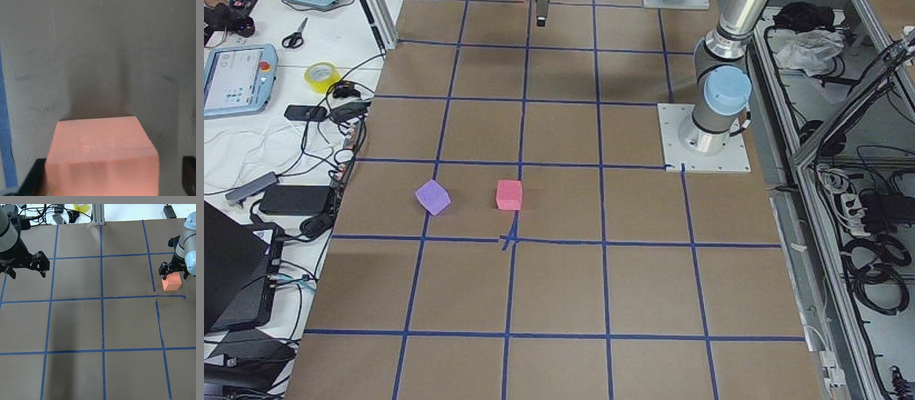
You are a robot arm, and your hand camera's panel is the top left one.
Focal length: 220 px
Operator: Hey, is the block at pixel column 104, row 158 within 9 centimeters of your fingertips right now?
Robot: Yes.
